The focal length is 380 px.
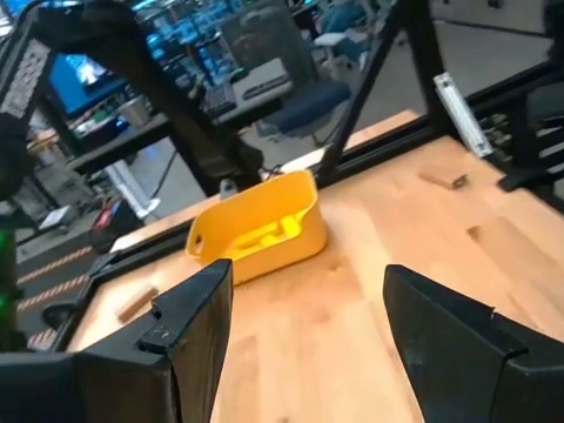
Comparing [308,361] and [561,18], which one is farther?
[561,18]

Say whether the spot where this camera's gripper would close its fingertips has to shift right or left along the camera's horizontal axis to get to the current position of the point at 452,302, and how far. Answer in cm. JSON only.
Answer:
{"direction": "right", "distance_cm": 2.5}

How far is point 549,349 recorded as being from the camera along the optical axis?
0.06m

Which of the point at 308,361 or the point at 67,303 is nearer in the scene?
the point at 308,361

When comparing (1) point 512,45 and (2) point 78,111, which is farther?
(1) point 512,45

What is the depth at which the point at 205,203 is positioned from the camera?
34.26 inches

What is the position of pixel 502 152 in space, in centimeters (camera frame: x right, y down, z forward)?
(40.8, -11.0, 70.0)

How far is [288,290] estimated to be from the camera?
511mm

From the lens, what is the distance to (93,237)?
8.068ft

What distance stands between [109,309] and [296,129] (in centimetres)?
179.9

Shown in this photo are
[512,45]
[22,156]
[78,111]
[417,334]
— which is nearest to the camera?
[417,334]

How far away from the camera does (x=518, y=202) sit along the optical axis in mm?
462

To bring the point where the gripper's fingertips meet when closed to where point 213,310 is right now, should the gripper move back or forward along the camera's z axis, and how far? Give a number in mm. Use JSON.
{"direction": "back", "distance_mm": 29}

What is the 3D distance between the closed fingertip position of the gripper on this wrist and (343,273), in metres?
0.40

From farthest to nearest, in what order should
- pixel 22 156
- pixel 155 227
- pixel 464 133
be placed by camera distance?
pixel 155 227 > pixel 464 133 > pixel 22 156

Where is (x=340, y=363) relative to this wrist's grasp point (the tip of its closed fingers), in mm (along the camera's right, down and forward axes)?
(49, 136, 278)

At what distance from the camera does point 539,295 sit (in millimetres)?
351

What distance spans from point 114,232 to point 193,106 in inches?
86.63

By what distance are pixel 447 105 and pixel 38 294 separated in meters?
3.33

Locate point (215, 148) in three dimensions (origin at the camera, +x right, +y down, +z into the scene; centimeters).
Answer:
(-10.9, -10.3, 62.8)

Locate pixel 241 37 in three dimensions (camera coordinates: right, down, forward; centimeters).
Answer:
(-25.0, -107.9, 235.9)

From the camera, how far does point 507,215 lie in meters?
0.45

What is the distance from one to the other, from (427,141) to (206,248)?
425mm

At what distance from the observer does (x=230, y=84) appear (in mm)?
1562

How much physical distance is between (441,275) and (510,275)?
0.07 meters

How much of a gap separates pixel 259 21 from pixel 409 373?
8.473 feet

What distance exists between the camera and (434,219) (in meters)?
0.50
